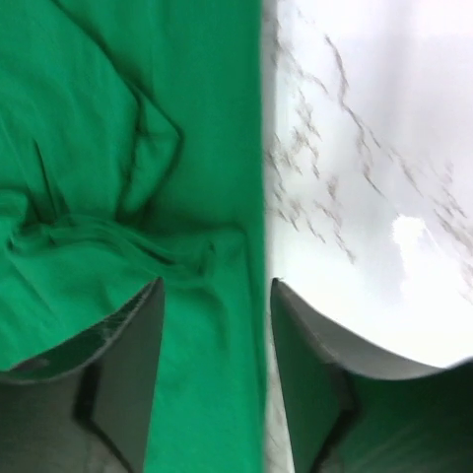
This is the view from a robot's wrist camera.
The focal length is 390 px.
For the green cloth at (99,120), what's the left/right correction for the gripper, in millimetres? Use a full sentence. Relative to the jaws, the side-to-side position of the green cloth at (99,120) is 58 millimetres left.
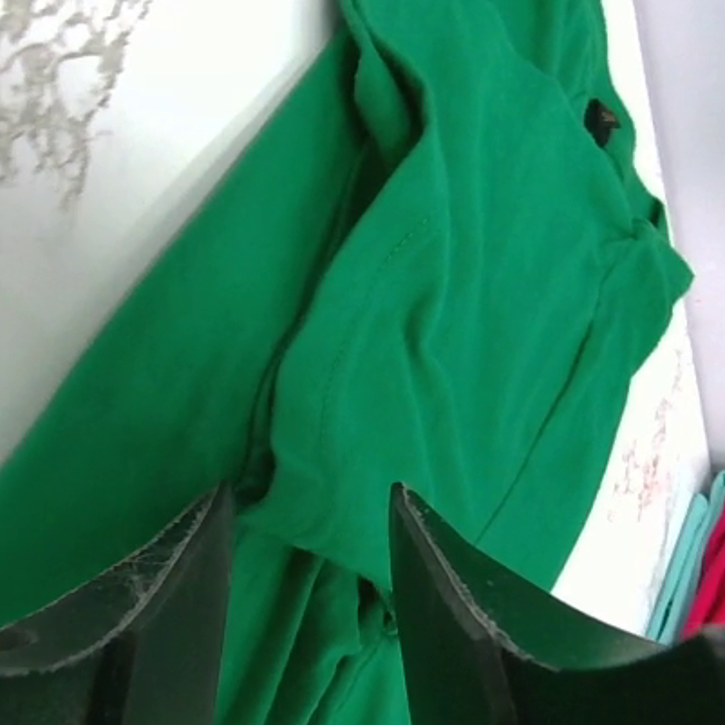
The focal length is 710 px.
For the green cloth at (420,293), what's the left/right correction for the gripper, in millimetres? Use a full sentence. Relative to the jaws, the side-to-side position of the green cloth at (420,293) is 29 millimetres right.
